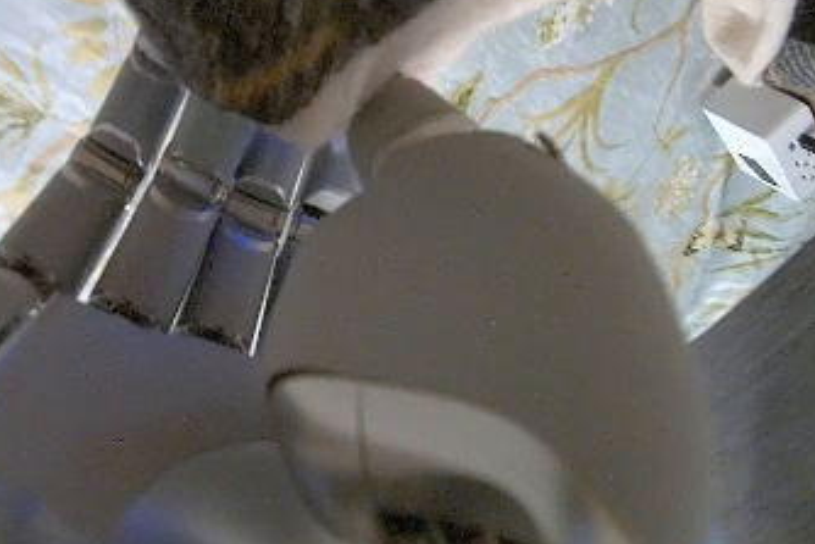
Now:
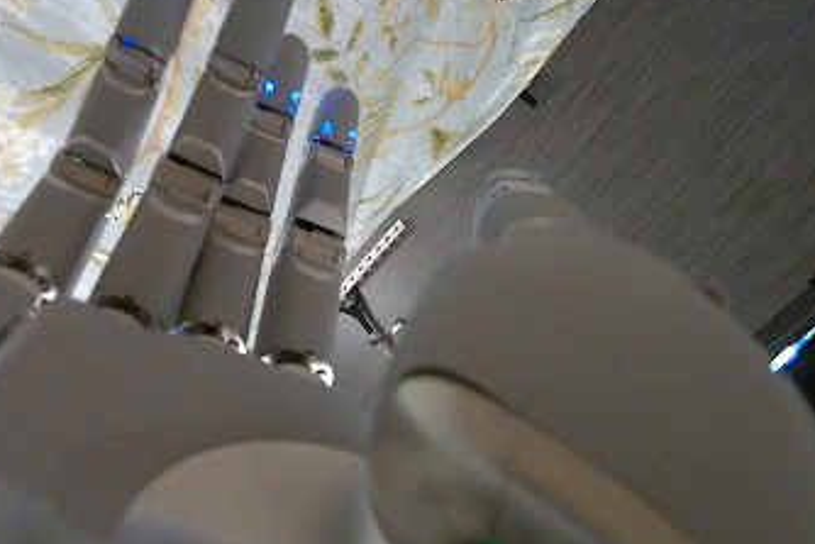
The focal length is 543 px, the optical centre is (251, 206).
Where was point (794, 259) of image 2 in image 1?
out of view
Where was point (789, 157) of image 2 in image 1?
out of view
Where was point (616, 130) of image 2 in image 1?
out of view
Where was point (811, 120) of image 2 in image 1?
out of view
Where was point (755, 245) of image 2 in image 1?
out of view
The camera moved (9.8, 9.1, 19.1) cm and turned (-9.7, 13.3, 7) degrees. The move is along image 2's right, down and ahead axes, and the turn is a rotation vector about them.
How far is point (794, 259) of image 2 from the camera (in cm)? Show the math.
Same point in image 1: out of view, so can't triangulate
Depth ≈ 125.3 cm
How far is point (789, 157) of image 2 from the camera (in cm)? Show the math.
Same point in image 1: out of view, so can't triangulate
Depth ≈ 127.9 cm
